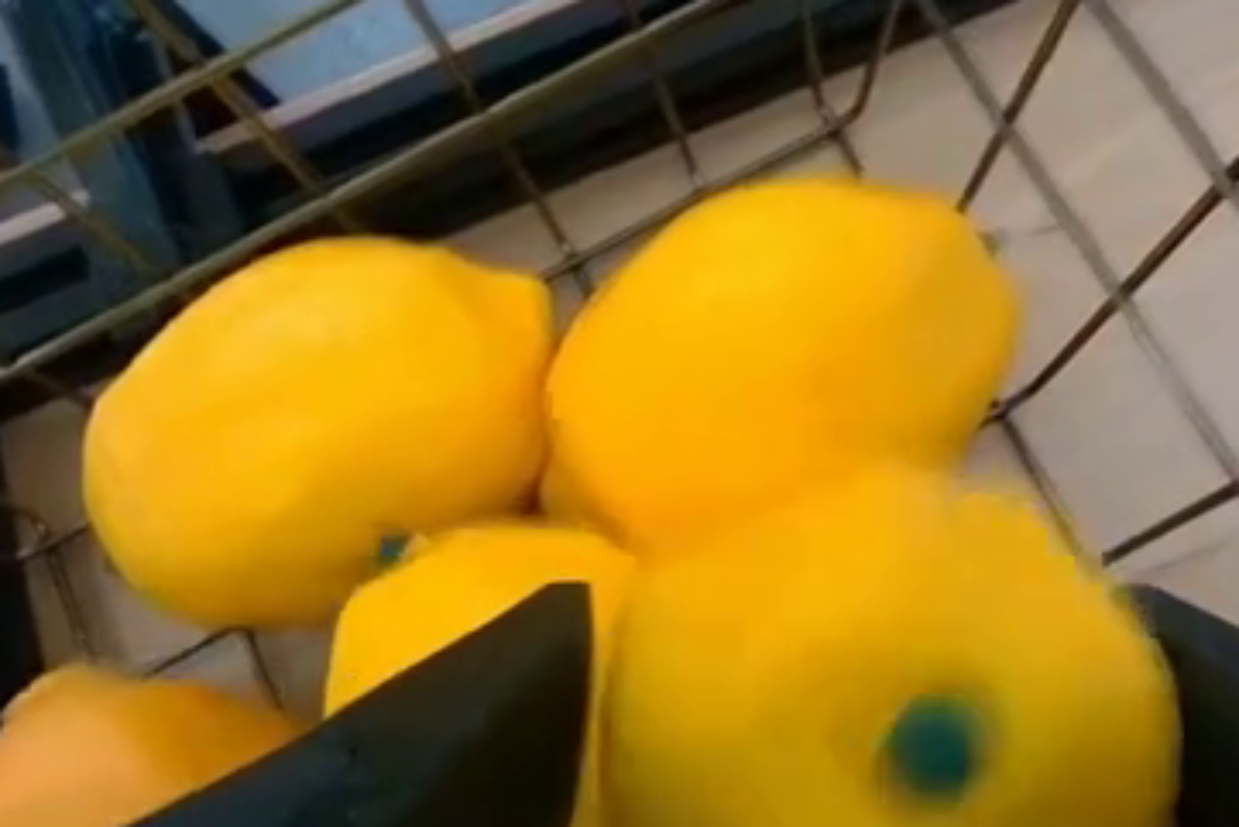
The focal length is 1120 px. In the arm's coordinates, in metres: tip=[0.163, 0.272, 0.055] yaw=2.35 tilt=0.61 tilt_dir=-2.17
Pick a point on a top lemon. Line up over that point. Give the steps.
Top lemon: pixel (674, 777)
Spot straight below the gripper: (857, 636)
Error right in the image ~ -0.013 m
Error up in the image ~ -0.013 m
Image right, in the arm's axes = (cos(yaw), sin(yaw)) = (cos(2.35), sin(2.35)) = (-0.703, 0.711)
Image up, in the arm's axes = (-sin(yaw), cos(yaw)) = (-0.711, -0.703)
Move = error right * image right + error up * image up = -0.013 * (-0.703, 0.711) + (-0.013) * (-0.711, -0.703) = (0.018, 0.000) m
Goal = tip + move = (0.163, 0.272) + (0.018, 0.000) = (0.181, 0.272) m
Distance to move = sqrt(0.018**2 + 0.000**2) = 0.018 m
Already lined up (within 0.02 m)? 0.018 < 0.02, so yes
